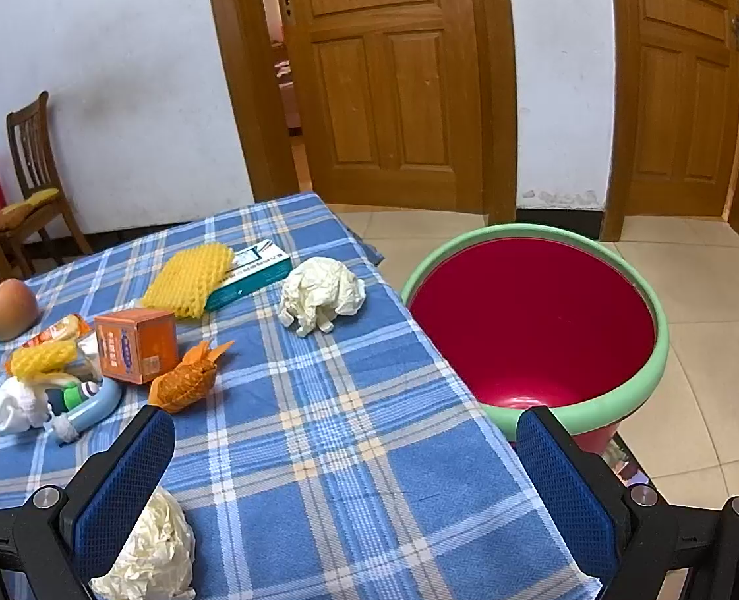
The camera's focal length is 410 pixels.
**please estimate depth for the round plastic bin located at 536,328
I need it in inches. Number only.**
17.9

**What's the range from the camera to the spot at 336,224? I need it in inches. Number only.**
17.5

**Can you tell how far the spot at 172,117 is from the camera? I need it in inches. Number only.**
52.3

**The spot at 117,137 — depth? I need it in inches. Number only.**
54.8

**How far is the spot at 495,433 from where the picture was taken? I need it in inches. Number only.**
8.3

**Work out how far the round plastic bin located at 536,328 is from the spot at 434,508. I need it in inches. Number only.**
12.9

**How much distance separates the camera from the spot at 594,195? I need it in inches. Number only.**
50.6

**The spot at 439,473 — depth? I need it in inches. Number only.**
7.7

